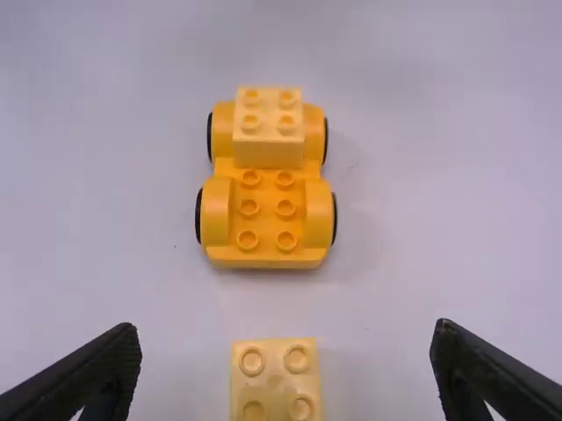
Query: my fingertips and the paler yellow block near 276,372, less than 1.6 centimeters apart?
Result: no
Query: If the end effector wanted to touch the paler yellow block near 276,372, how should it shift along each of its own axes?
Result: left: 0.3 centimeters, down: 3.5 centimeters and forward: 1.8 centimeters
